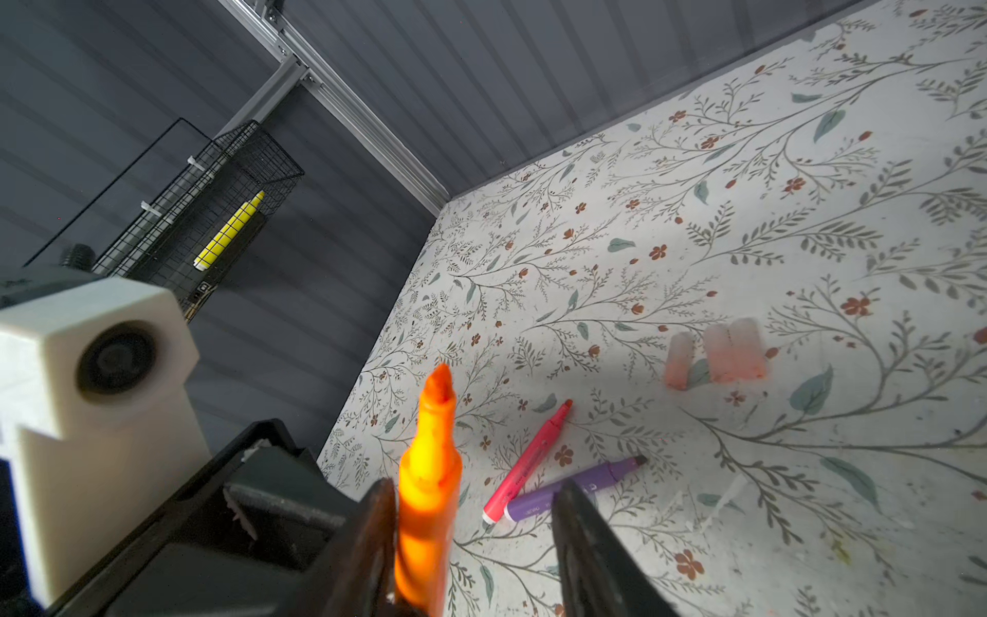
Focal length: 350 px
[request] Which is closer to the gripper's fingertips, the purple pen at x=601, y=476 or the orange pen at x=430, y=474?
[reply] orange pen
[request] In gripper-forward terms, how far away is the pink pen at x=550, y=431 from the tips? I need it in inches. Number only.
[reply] 6.3
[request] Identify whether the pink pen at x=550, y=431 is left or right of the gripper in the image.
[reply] right
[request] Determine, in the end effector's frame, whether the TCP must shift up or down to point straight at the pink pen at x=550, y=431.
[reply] down
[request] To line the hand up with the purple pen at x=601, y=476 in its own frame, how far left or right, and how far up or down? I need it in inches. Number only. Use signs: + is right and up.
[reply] 3.7, -5.3
